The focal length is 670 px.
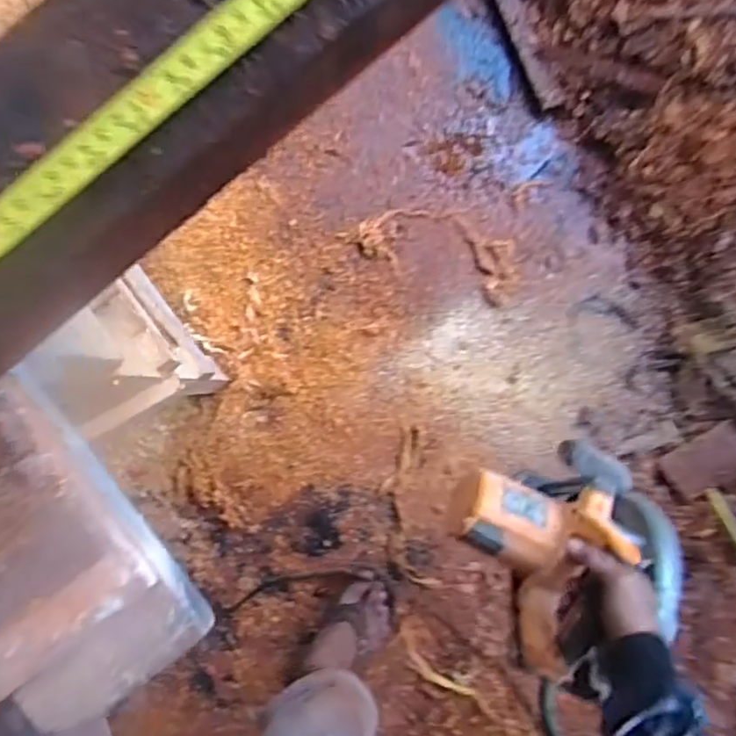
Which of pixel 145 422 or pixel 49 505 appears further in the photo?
pixel 145 422

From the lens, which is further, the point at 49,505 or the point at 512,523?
the point at 512,523

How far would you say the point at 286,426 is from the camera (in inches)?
46.19

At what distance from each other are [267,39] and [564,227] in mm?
1001

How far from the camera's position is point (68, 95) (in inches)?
11.80

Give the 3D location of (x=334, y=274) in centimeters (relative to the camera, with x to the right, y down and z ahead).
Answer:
(-6.2, -16.5, 118.7)

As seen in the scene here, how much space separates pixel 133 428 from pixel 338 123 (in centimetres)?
65.3

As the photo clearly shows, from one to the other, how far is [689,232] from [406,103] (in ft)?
1.714

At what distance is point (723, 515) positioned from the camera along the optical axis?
1.134 metres

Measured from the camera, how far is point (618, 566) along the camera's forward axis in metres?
0.644

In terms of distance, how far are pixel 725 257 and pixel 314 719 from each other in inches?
36.24

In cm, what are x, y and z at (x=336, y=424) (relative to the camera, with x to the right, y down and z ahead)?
(-5.7, 10.1, 117.5)

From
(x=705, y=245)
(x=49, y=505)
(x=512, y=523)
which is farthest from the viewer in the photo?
(x=705, y=245)

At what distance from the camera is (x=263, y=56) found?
29.5 centimetres

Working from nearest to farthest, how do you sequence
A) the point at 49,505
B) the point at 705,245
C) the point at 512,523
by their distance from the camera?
the point at 49,505, the point at 512,523, the point at 705,245

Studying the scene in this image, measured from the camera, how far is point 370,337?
1.185 m

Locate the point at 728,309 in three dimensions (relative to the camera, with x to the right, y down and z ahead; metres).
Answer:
(0.566, -0.091, 1.102)

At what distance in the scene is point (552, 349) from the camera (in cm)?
118.4

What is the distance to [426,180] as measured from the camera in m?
1.207

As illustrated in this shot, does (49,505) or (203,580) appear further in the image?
(203,580)

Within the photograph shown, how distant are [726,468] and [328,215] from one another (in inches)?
30.83

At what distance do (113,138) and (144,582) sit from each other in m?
0.231

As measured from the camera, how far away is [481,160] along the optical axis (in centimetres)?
120.0
